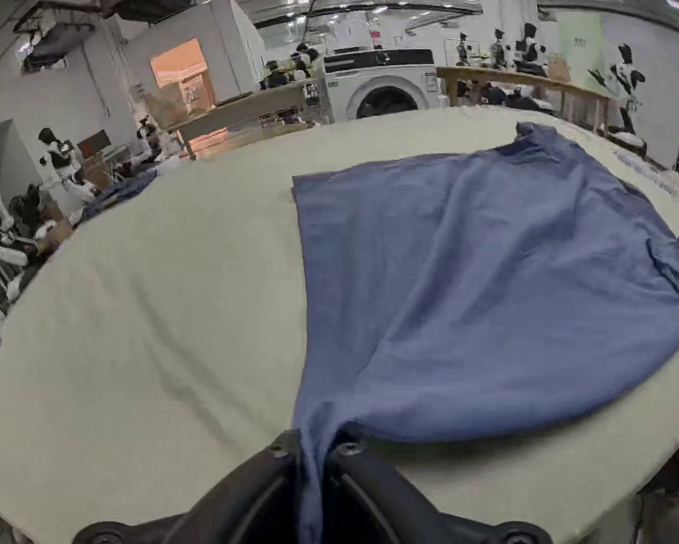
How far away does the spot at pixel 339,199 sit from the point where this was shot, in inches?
The spot at pixel 339,199 sits about 15.2 in away.
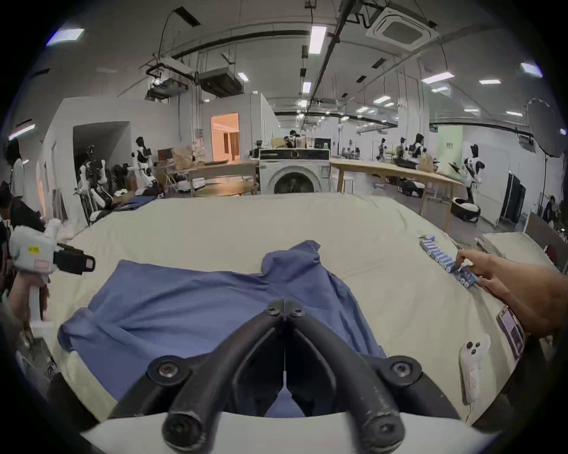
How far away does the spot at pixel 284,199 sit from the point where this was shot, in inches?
The spot at pixel 284,199 sits about 35.7 in away.
